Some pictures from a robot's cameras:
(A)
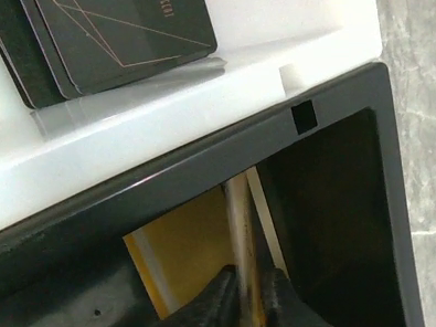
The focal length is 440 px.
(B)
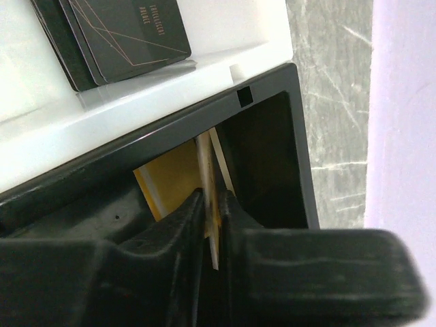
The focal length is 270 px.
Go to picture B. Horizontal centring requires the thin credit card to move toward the right.
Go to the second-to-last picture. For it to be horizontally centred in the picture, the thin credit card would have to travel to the right.
